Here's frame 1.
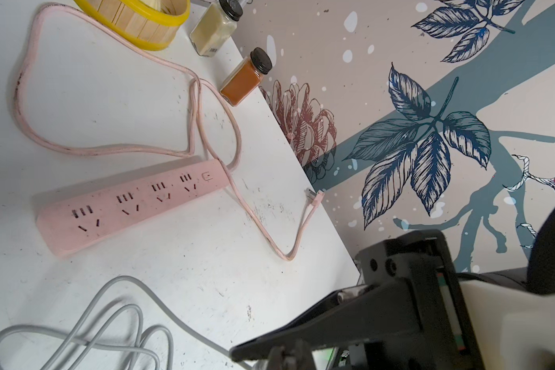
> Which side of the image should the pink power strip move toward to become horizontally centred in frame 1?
right
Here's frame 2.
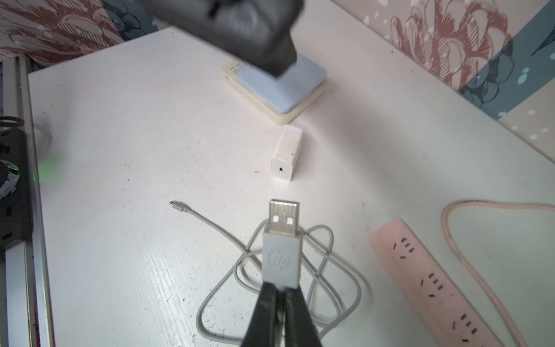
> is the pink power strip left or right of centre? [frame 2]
right
